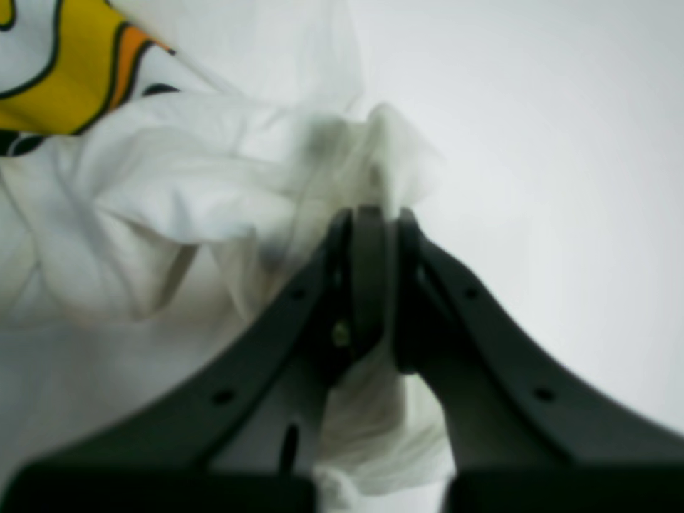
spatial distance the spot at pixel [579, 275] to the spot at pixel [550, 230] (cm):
3.8
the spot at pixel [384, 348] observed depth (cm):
10.1
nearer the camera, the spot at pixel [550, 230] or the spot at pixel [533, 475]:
spot at pixel [533, 475]
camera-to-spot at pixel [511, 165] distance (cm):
27.3
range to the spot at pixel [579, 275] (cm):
26.1
